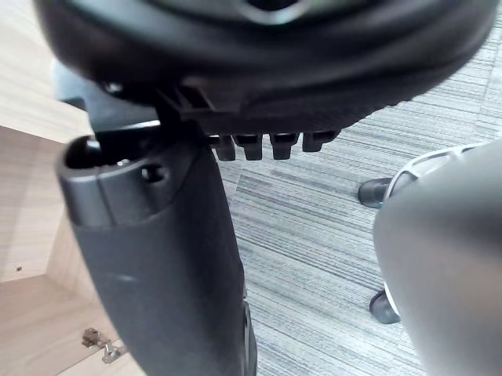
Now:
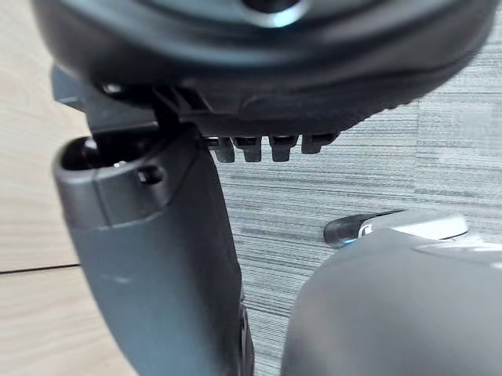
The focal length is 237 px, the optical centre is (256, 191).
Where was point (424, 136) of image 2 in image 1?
[489, 105]
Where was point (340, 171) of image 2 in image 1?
[390, 127]
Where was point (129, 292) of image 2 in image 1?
moved
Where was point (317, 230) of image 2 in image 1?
[352, 185]
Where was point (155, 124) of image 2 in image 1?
on the gripper
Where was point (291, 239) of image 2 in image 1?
[322, 189]
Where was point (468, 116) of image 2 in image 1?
out of view
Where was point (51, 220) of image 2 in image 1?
hidden
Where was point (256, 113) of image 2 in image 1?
on the gripper
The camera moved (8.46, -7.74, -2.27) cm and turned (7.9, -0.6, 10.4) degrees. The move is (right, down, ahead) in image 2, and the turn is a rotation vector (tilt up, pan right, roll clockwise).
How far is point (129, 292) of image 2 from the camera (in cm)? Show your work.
Same point in image 1: it moved, so can't triangulate
Depth by eye ≈ 5.5 cm
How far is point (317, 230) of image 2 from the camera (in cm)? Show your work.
Same point in image 1: (352, 185)
Lens distortion: small
Corrected for the turn = (352, 185) rotated by (-7.9, 0.6, -10.4) degrees = (355, 200)
Disparity in x = 355 − 317 = 38 px
Pixels from centre = 355 − 256 = 99 px
Depth = (focal length × move right − pixels from centre × move ahead) / disparity = (237 × 8.46 − 99 × (-2.27)) / 38 = (2005.02 − (-224.73)) / 38 = 2229.75 / 38 = 58.7 cm
